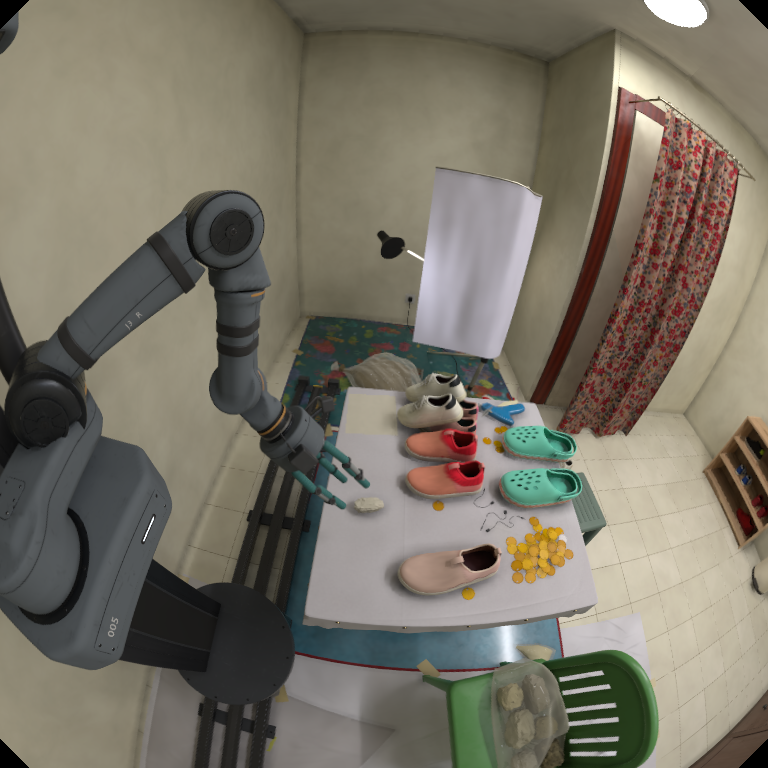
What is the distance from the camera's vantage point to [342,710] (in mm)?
670

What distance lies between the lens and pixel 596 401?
1.60 m

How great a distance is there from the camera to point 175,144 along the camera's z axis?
711mm

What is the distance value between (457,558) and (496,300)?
1139 millimetres

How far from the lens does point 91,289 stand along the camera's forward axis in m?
0.56

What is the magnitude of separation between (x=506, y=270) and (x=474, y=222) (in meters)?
0.25

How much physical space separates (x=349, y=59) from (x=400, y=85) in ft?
1.43

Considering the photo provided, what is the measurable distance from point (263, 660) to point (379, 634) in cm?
46.4

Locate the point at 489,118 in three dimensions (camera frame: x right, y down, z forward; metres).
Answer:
(0.765, -1.926, 1.621)

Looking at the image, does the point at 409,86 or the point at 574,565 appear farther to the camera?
the point at 409,86

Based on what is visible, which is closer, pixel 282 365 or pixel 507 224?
pixel 507 224

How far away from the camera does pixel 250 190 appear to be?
138.0 centimetres

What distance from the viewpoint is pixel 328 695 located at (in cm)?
71.4

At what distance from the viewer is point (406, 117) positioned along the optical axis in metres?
1.68

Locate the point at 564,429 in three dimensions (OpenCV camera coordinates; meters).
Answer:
(1.155, 0.291, 1.776)

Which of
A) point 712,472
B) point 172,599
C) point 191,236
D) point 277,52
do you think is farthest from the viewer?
point 712,472

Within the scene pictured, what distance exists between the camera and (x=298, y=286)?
102.22 inches

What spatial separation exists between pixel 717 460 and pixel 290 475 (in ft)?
10.16

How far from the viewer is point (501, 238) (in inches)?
45.68

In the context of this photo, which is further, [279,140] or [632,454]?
[632,454]

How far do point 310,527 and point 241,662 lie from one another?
2.276 ft

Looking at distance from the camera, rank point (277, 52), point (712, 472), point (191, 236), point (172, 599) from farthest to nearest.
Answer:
point (712, 472) → point (277, 52) → point (172, 599) → point (191, 236)

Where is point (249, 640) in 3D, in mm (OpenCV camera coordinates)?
(-415, 791, 681)
